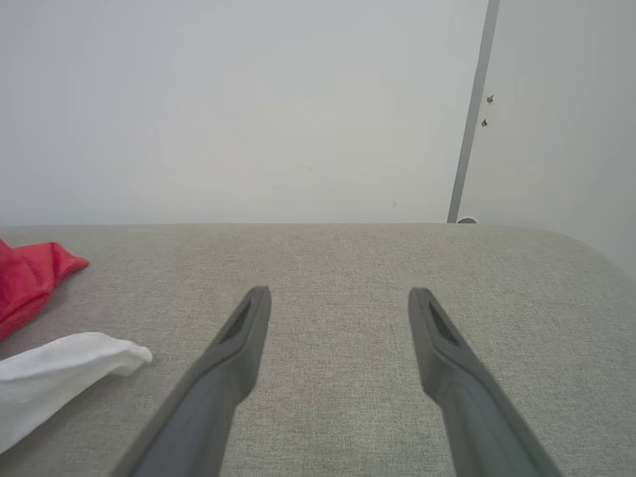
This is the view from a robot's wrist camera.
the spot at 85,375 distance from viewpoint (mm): 197
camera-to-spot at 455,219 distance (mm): 657
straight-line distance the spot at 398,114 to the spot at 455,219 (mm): 242
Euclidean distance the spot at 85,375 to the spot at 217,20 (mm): 468
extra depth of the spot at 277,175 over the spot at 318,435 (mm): 398
